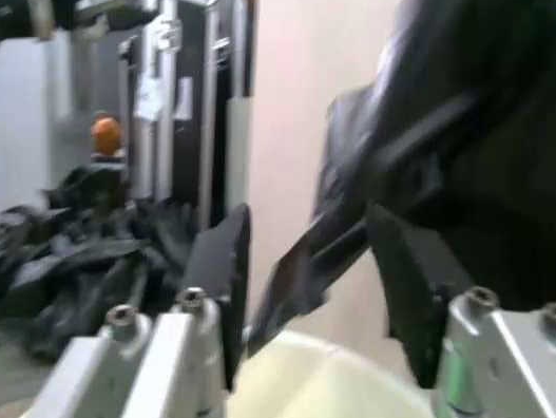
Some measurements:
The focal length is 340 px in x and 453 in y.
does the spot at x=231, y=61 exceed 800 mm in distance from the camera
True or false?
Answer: True.
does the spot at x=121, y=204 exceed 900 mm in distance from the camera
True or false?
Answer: True.
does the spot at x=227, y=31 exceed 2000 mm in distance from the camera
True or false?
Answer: False.
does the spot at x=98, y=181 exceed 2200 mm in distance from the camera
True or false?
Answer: False.
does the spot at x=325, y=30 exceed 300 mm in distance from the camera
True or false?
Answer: True.
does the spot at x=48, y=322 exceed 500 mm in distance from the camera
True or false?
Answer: True.
